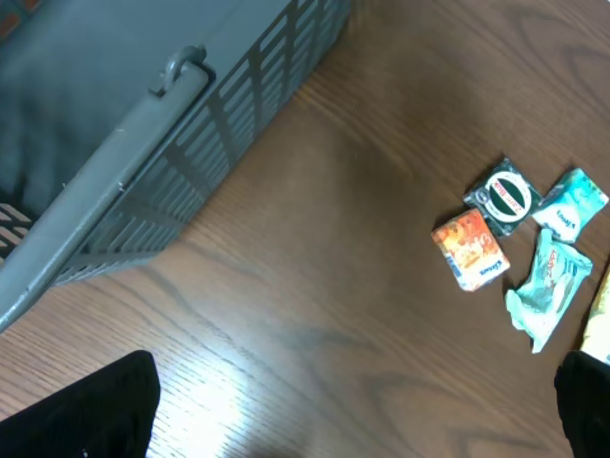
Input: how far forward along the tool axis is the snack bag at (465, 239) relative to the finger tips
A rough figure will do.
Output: 31 centimeters
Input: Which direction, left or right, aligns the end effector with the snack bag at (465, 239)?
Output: Right
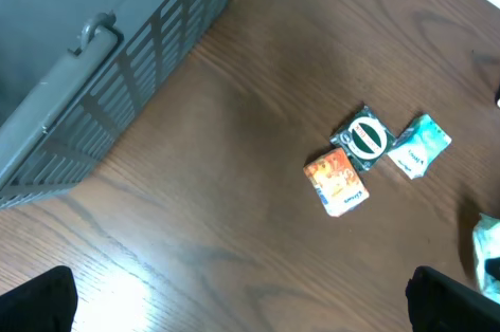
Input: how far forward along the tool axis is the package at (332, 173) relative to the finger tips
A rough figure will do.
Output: 31 centimeters
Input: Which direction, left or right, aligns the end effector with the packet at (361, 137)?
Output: Right
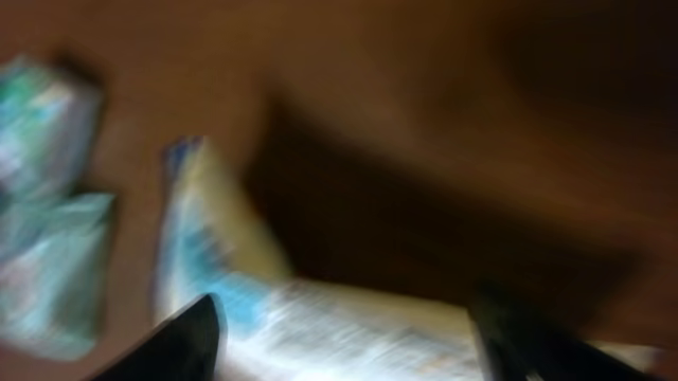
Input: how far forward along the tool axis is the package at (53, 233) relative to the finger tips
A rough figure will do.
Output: 12 centimeters
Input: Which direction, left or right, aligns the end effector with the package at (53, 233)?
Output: Left
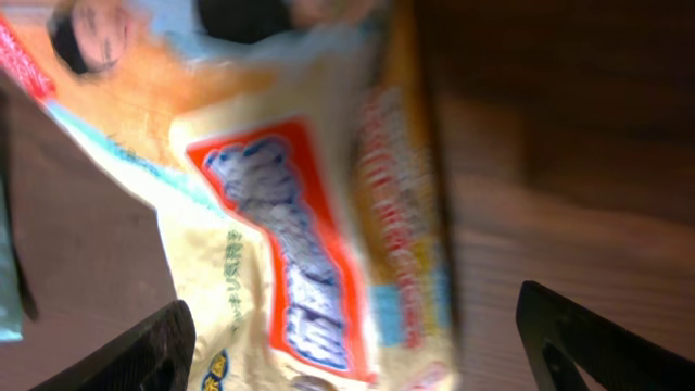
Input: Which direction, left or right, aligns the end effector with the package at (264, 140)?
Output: Left
